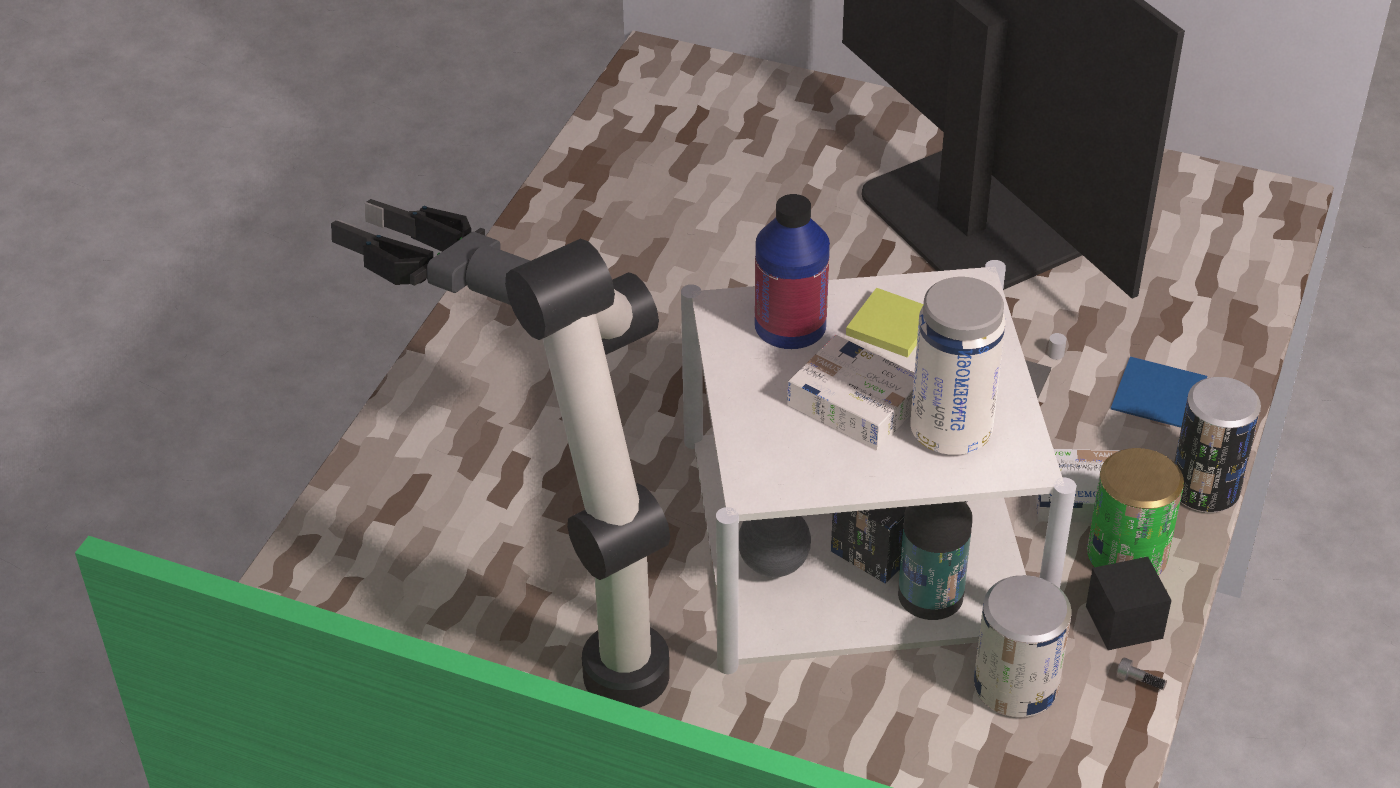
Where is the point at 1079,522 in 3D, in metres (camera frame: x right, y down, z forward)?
(0.357, 0.121, 2.040)

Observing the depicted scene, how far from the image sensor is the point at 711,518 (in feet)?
6.688

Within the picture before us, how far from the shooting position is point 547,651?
6.355ft

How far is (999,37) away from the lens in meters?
2.154

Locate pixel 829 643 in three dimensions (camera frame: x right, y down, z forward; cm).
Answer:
(11.5, 22.2, 193.0)

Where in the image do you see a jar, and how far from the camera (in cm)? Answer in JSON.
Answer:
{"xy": [957, 365], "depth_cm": 175.2}

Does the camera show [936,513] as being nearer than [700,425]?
Yes

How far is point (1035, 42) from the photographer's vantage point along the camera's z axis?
2121 millimetres

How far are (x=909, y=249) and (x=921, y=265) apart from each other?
28mm

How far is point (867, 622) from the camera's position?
1946mm

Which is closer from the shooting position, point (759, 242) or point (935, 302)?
point (935, 302)

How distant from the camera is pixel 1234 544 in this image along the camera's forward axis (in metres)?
2.817

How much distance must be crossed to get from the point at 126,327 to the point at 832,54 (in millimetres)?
1303

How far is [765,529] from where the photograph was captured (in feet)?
6.375

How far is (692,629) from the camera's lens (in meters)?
1.953

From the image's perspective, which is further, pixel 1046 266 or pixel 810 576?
pixel 1046 266

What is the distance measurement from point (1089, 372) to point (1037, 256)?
6.75 inches

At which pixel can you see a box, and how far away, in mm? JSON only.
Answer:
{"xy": [853, 391], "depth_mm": 1845}

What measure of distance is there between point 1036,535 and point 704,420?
347 millimetres
